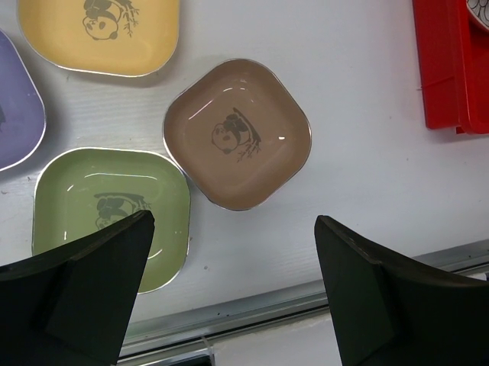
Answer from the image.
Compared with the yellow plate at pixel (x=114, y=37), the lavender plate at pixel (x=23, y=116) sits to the left in the photo.
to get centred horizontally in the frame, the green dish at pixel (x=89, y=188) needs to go right.
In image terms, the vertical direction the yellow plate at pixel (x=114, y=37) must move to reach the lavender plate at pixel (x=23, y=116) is down.
